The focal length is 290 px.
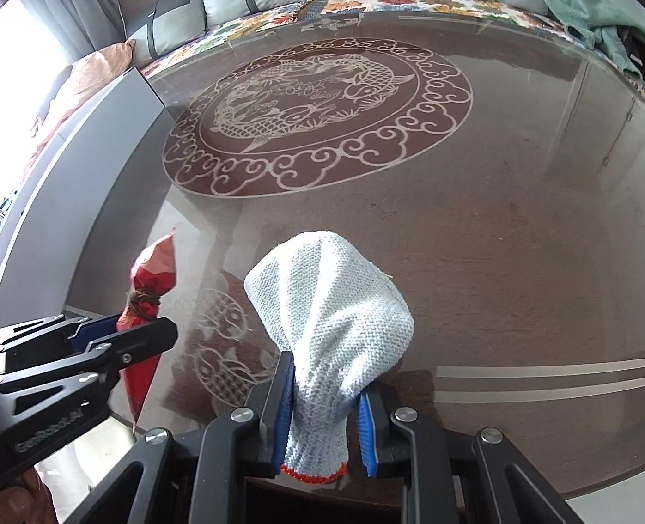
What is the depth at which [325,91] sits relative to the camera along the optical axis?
264 mm

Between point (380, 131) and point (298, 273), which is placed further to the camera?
point (380, 131)

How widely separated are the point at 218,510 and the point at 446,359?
128 mm

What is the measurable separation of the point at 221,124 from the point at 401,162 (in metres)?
0.212

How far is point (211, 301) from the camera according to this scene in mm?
182

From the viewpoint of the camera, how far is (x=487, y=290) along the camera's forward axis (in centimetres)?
14.3

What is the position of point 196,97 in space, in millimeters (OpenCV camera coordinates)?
(-192, -258, 354)

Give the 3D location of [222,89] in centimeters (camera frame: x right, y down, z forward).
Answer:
(-14.2, -25.1, 33.7)

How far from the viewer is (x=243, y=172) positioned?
0.231 meters

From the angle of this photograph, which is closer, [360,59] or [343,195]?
[343,195]

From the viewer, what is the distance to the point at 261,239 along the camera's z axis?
194 millimetres

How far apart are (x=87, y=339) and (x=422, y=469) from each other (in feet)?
0.582

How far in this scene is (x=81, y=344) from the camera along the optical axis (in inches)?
4.57

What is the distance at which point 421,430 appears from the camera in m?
0.066

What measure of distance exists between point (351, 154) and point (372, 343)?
0.162m

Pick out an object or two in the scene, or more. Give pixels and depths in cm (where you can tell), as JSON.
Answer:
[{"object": "grey panel", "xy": [85, 174]}, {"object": "green cloth", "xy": [594, 12]}, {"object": "white knitted glove", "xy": [330, 304], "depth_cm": 10.2}, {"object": "brown glass-topped table", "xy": [524, 258]}]

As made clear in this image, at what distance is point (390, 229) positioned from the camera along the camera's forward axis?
0.174 meters

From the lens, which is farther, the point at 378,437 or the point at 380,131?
the point at 380,131
